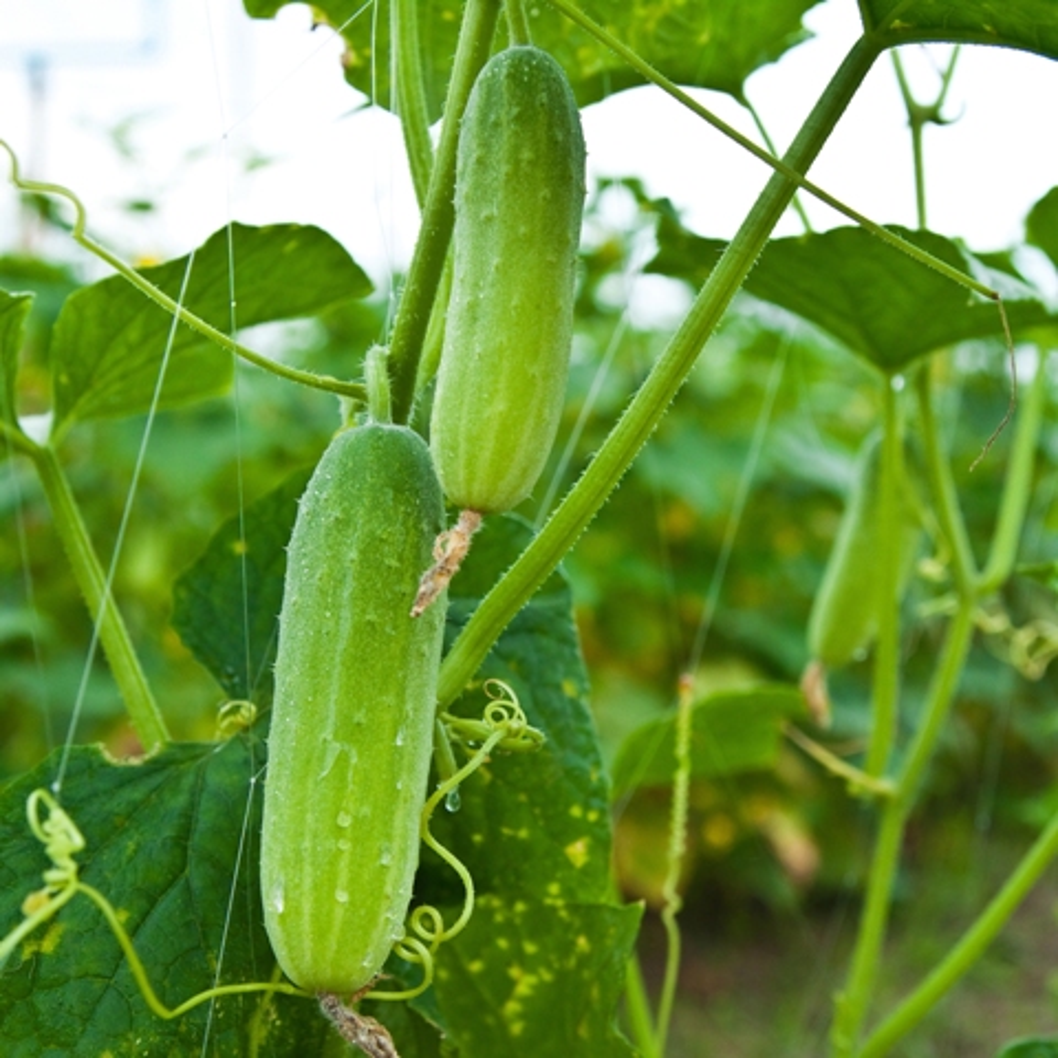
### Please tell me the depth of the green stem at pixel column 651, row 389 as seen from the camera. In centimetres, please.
Around 47.5 cm.

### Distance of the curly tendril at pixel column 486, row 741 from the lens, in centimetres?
Around 48.6 cm.

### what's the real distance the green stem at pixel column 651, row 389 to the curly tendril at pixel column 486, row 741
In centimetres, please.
Around 8.8 cm.

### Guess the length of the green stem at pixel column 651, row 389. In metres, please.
Around 0.173 m.

